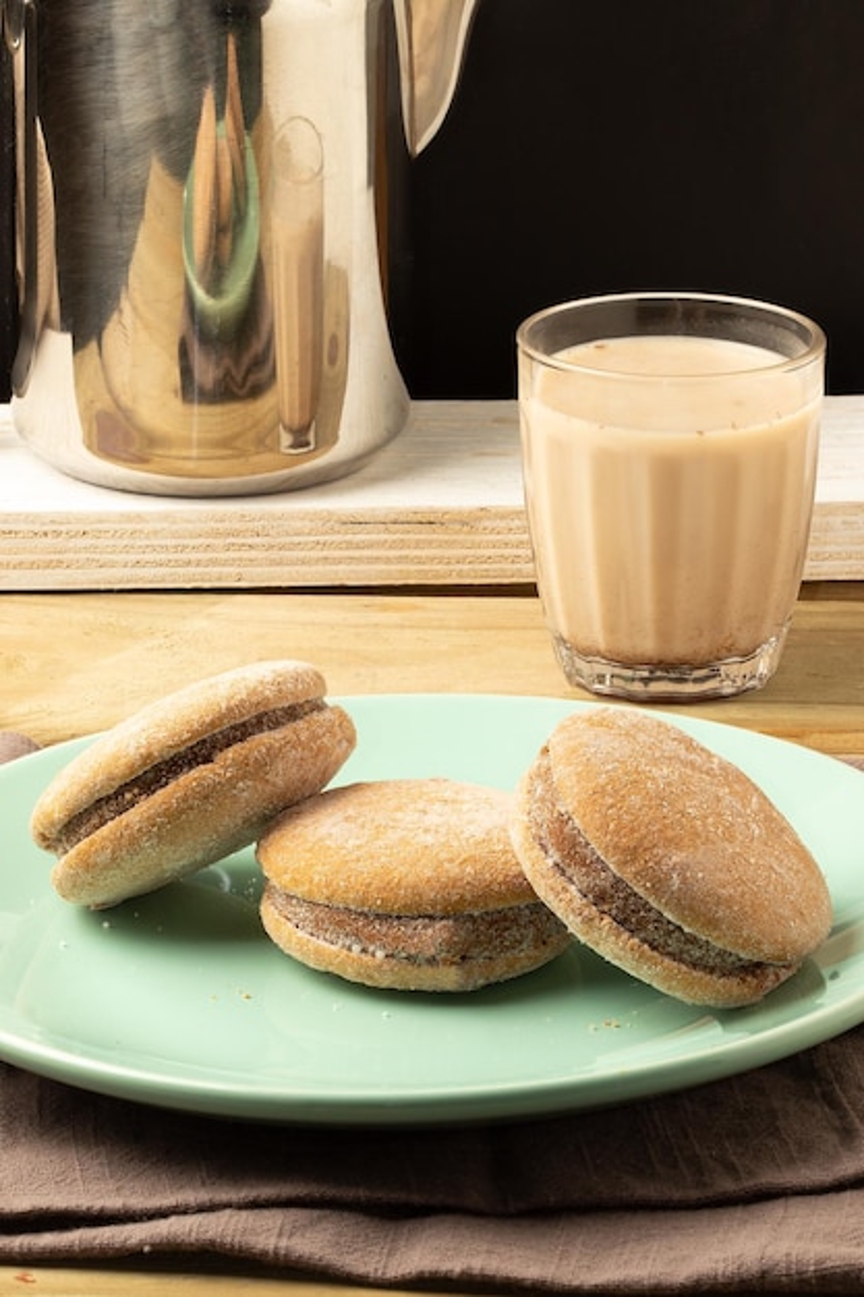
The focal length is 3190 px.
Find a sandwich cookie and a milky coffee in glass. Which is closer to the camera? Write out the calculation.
Sandwich cookie: at (189, 782), depth ≈ 61.5 cm
Milky coffee in glass: at (668, 485), depth ≈ 76.3 cm
Comparison: 61.5 < 76.3
Answer: sandwich cookie
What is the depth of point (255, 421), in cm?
87.4
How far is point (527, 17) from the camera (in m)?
0.957
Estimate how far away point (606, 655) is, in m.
0.794
